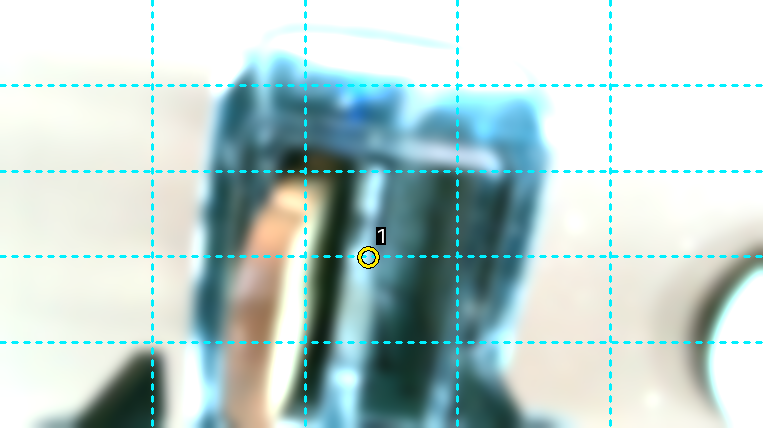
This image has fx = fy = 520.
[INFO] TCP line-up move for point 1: 2.0 cm to the right / 1.6 cm up.
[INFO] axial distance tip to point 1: 7.0 cm.
